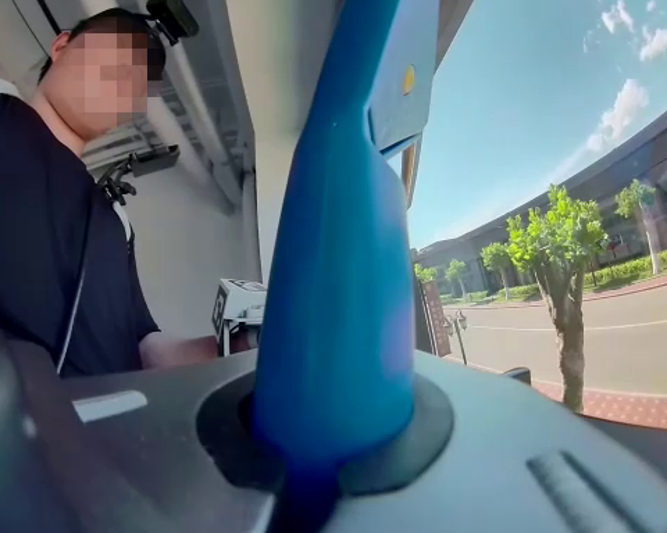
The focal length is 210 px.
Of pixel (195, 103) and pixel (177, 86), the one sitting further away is pixel (195, 103).
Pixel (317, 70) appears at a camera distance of 18.4 inches.
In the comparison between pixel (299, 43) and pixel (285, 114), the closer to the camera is pixel (299, 43).
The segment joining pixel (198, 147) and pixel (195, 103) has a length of 15.4 inches.
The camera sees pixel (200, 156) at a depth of 39.9 inches.
